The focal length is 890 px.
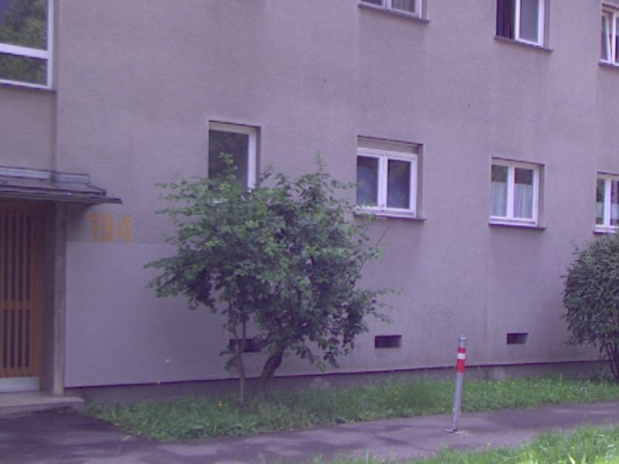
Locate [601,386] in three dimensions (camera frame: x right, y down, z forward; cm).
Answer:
(382, 195, 1136)

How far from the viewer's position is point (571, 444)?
6.83 metres

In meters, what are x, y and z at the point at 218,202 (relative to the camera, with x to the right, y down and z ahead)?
(-1.08, -0.33, 10.89)

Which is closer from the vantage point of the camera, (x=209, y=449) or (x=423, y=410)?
(x=209, y=449)

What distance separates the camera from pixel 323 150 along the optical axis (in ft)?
39.6

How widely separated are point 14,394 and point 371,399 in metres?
4.06

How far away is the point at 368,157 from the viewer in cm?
1504

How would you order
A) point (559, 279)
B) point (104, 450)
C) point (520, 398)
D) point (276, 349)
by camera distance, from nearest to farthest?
point (104, 450) < point (276, 349) < point (520, 398) < point (559, 279)

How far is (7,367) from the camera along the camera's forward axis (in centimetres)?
1038

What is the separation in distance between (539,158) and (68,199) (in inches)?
298

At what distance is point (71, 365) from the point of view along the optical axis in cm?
1022

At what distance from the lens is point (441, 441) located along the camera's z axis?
25.6 feet

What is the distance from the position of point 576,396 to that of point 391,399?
8.83 ft

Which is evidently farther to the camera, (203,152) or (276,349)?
(203,152)

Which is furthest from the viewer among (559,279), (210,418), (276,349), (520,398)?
(559,279)

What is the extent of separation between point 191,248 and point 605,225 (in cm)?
861

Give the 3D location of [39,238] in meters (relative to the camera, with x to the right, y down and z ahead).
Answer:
(-3.13, 0.09, 10.65)

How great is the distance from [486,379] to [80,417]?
18.2 ft

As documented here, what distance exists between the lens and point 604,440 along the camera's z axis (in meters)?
7.01

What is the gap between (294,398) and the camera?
9773 millimetres

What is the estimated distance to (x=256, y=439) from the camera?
7.96 m

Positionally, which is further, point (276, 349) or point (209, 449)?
point (276, 349)

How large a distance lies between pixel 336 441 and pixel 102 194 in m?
4.35
